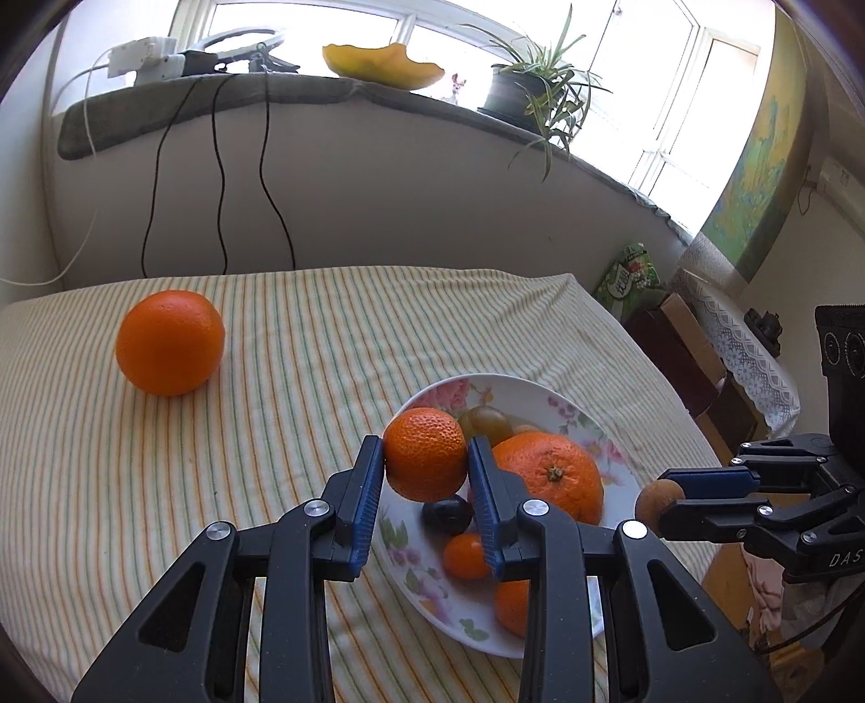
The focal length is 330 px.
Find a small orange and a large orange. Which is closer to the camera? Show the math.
Small orange: pixel (425, 445), depth ≈ 10.5 cm
Large orange: pixel (172, 335), depth ≈ 14.4 cm
Depths: 10.5 < 14.4
Closer: small orange
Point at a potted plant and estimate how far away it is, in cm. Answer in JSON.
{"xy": [539, 93], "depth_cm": 34.7}
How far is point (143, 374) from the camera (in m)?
0.14
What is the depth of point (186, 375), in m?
0.15
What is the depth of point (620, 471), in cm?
19.3
